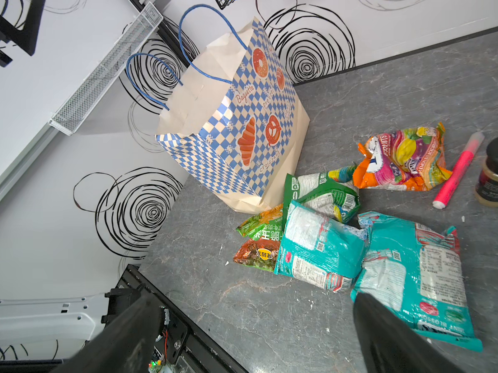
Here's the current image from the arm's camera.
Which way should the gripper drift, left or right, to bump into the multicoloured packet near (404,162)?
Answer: right
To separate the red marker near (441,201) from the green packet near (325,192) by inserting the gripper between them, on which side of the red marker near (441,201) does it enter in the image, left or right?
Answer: left
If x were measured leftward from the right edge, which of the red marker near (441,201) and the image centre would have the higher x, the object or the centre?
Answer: the centre
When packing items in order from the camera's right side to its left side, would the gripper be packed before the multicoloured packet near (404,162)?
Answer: no
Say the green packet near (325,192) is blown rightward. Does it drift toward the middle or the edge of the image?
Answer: the edge
